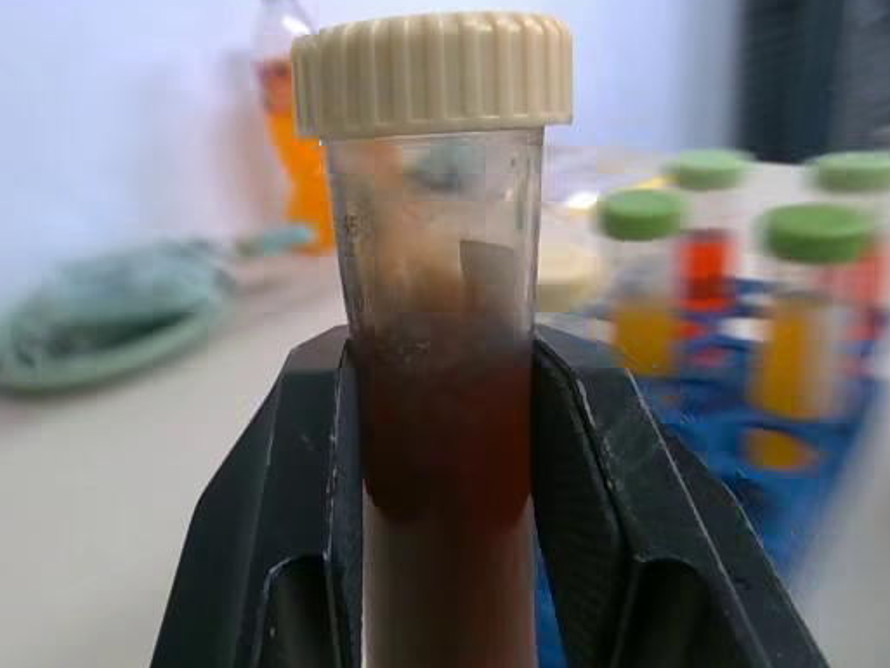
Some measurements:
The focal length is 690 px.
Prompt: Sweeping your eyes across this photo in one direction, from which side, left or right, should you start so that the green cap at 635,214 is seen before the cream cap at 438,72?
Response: right

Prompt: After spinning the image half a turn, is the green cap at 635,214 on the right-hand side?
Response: no

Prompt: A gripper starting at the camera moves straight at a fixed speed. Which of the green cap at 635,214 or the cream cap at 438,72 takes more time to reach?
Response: the green cap

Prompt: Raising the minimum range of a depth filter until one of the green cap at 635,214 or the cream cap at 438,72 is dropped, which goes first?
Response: the cream cap

